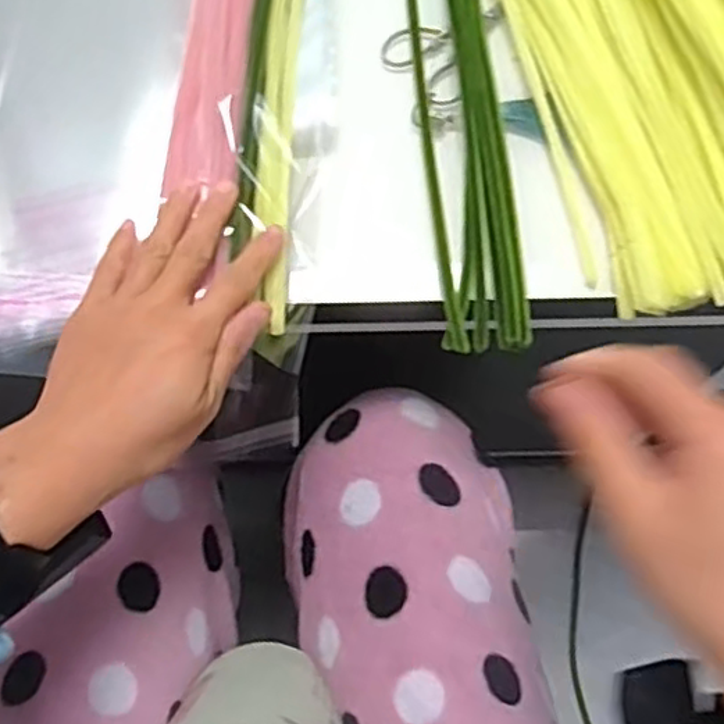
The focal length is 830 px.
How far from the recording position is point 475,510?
0.49 m

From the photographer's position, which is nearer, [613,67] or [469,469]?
[613,67]

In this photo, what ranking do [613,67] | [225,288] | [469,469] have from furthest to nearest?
[469,469] → [613,67] → [225,288]

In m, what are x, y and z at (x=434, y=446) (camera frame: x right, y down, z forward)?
(0.043, 0.048, 0.500)

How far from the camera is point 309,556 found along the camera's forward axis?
1.660ft

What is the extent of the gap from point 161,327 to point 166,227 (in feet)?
0.21

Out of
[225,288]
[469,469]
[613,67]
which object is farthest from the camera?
[469,469]

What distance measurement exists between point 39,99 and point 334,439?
26.1cm

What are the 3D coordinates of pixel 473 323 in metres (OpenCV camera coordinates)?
(0.056, -0.021, 0.420)

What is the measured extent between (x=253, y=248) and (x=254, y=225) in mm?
22

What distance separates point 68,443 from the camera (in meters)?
0.34

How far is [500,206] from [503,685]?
0.824ft

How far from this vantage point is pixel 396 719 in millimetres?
445

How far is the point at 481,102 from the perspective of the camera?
0.44m

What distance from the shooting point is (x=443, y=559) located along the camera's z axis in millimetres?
469

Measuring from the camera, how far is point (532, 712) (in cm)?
46.0

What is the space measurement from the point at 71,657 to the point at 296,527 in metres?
0.14

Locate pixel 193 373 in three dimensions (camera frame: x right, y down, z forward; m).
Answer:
(-0.074, 0.004, 0.367)

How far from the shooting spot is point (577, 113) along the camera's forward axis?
0.45 m

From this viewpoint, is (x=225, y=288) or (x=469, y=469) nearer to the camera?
(x=225, y=288)

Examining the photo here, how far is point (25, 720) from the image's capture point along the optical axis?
0.45 meters

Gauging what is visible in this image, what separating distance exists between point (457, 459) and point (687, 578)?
0.24 meters
